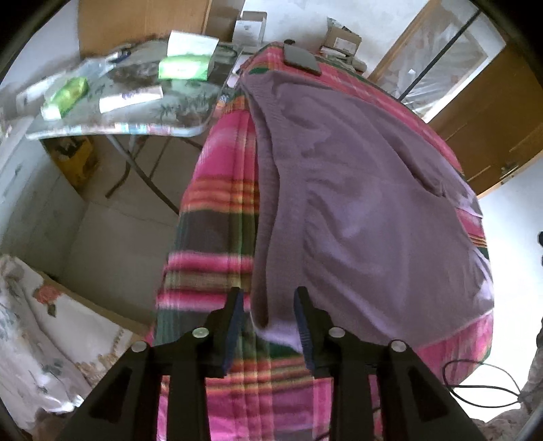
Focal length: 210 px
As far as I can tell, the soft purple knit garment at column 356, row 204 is 7 inches from the camera.
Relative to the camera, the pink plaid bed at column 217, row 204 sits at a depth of 6 inches.
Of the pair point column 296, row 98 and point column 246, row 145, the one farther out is point column 296, row 98.
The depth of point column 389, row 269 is 7 inches.
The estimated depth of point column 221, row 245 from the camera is 6 inches.
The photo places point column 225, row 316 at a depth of 4 inches.
